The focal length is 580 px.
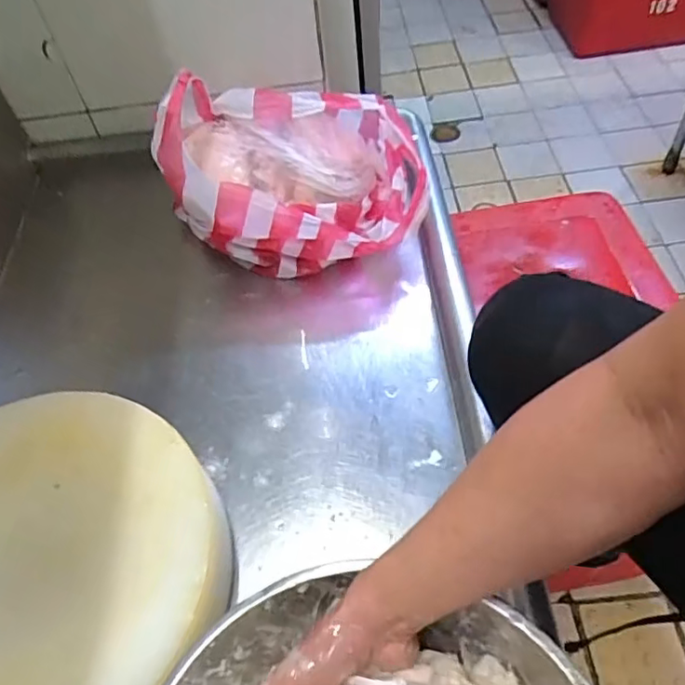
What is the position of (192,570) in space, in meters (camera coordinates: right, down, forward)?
(-0.134, 0.203, 0.522)

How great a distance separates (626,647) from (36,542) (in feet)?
4.039

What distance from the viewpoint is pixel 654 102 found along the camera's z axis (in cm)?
207.1

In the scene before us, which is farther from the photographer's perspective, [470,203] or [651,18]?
[651,18]

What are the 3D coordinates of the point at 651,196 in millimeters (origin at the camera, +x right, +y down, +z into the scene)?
(992, -468, 1876)

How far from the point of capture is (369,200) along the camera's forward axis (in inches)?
30.96

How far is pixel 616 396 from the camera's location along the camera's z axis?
33.5 cm

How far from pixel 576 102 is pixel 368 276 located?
169.5 centimetres

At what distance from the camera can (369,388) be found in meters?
0.705

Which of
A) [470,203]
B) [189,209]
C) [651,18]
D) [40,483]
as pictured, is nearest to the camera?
[40,483]

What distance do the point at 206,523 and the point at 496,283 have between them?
0.733 m

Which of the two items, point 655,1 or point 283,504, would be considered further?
point 655,1

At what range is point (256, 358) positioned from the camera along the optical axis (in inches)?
29.05

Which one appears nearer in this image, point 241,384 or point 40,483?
point 40,483

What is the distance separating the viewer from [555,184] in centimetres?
201.9

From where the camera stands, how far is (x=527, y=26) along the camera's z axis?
2.373 m

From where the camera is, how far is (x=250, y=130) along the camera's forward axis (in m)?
0.762

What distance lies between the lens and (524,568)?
1.225 ft

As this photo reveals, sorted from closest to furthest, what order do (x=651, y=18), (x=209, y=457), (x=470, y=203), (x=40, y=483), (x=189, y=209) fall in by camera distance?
1. (x=40, y=483)
2. (x=209, y=457)
3. (x=189, y=209)
4. (x=470, y=203)
5. (x=651, y=18)

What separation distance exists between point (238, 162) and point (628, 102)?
6.163 feet

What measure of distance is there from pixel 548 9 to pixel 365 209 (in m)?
2.100

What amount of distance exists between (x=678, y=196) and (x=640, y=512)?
1.875 m

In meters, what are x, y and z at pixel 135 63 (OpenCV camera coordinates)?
(-0.310, -0.417, 0.874)
